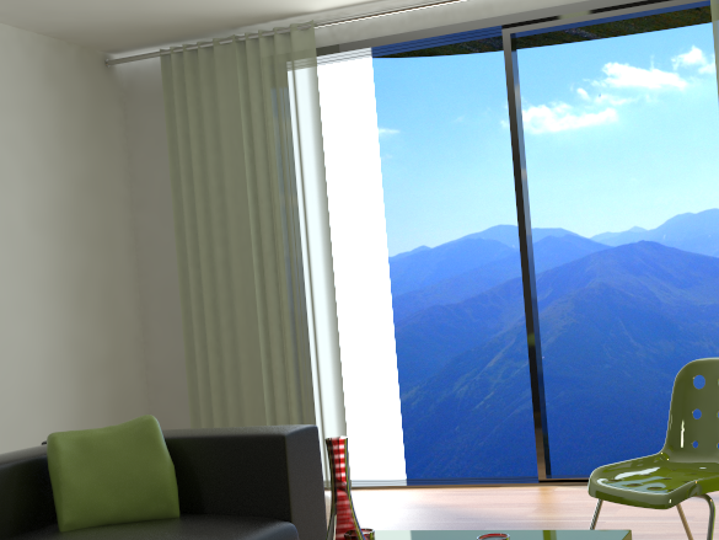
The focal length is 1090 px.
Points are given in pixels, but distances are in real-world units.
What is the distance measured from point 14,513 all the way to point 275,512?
32.4 inches

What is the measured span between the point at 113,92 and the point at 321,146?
1459 millimetres

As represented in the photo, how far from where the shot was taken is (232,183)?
628cm

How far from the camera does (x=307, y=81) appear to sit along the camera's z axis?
240 inches

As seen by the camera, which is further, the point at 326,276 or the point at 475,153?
the point at 475,153

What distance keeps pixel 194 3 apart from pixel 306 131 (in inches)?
34.9

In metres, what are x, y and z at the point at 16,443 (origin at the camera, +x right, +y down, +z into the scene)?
(-1.74, 0.88, 5.70)

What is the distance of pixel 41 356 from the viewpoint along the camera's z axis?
592 cm

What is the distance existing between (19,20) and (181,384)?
7.27ft

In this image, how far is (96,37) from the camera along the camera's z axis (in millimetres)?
6294

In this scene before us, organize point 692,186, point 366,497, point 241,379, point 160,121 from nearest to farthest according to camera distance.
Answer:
point 366,497, point 241,379, point 160,121, point 692,186

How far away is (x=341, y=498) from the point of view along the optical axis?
2300 millimetres

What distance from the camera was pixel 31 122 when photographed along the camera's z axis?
237 inches

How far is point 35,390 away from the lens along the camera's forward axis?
586 centimetres

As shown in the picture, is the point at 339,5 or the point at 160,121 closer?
the point at 339,5

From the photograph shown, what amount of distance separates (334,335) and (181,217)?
1208 mm

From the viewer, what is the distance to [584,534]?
9.61 feet

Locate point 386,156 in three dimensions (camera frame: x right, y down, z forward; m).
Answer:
(0.30, -1.22, 11.88)

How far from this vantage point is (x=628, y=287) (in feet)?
37.8

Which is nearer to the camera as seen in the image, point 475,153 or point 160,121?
point 160,121

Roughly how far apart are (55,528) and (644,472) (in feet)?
6.30

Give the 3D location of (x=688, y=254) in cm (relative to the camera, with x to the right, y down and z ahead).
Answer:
(349, -17, 1130)

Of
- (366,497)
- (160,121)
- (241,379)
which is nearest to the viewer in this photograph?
(366,497)
